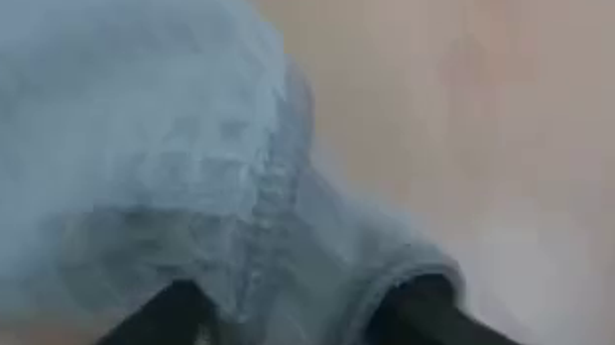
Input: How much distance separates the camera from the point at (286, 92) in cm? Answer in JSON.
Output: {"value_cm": 11.7}
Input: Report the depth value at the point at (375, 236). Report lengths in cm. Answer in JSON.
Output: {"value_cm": 10.8}
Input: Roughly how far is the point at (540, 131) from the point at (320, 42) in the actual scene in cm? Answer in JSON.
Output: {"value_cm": 4.7}
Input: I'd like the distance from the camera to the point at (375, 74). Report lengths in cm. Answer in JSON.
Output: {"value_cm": 13.6}
